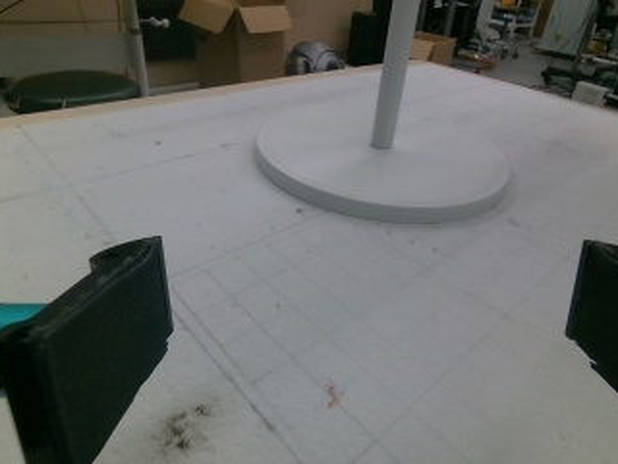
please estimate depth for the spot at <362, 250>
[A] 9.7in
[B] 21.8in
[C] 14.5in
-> A
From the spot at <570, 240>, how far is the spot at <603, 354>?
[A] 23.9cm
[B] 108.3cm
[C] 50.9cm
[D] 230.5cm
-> A
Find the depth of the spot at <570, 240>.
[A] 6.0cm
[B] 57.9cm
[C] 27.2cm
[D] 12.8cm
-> C
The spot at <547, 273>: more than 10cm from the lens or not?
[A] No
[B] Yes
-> B
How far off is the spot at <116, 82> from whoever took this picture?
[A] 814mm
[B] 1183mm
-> B
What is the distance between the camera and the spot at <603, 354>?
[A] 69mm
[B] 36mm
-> A
